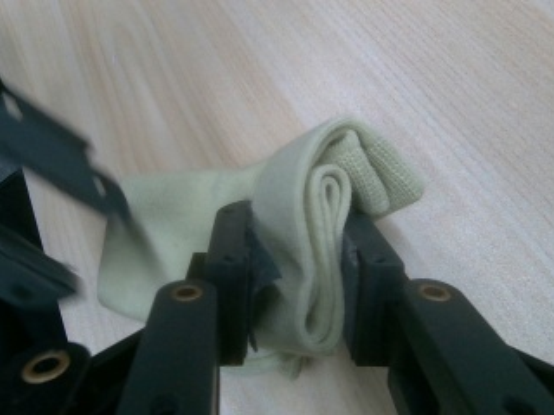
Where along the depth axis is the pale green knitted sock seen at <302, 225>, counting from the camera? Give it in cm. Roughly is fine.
8 centimeters from the camera.

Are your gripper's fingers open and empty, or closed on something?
Closed on something

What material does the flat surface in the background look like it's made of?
Light wood

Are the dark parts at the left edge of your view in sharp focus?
No, the dark parts at the left edge look blurry.

